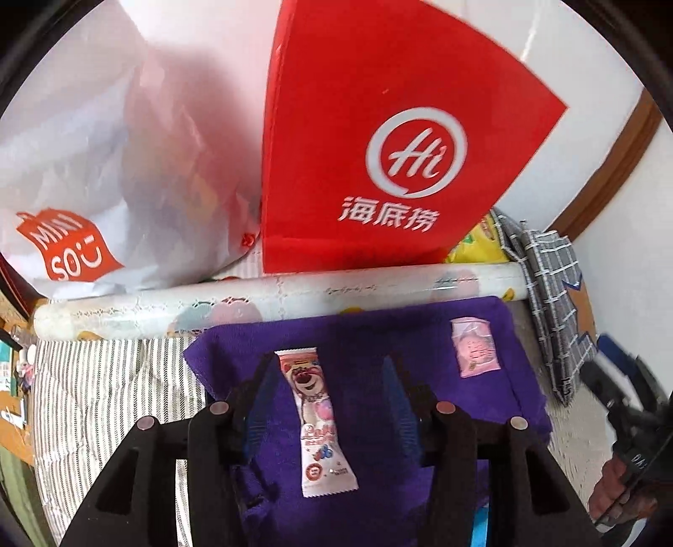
(1) Does the spot at <494, 301> lie farther from the camera than the spot at <353, 443>? Answer yes or no.
Solution: Yes
(2) Between the spot at <266, 337> and the spot at <207, 411>, which is nearer the lens?
Solution: The spot at <207, 411>
(3) Find the depth of the spot at <344, 402>. Write numbers in words.
Solution: Twenty-one centimetres
(4) I'd like to know the distance between the spot at <207, 411> and the spot at <357, 449>. Write numbers in words.
Solution: Sixteen centimetres
